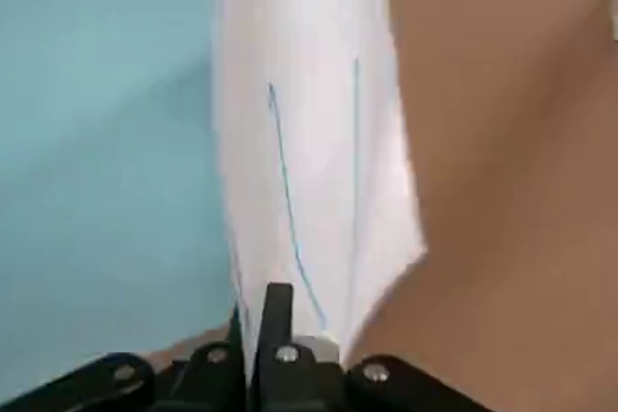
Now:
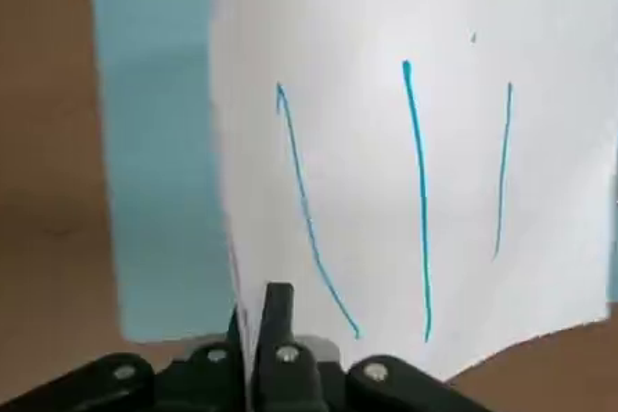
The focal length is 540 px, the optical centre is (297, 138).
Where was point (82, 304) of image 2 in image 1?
out of view
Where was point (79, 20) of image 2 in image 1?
out of view
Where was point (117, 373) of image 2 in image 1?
on the gripper
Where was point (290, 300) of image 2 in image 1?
on the gripper
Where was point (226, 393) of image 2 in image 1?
on the gripper
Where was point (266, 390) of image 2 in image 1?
on the gripper
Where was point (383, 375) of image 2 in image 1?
on the gripper
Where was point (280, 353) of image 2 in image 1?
on the gripper
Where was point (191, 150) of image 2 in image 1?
out of view
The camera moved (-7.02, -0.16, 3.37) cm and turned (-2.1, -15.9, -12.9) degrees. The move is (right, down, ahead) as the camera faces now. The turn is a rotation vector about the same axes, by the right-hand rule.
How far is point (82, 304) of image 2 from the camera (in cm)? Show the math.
Same point in image 1: out of view, so can't triangulate
Depth ≈ 28.1 cm
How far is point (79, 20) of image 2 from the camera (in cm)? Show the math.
Same point in image 1: out of view, so can't triangulate
Depth ≈ 25.4 cm
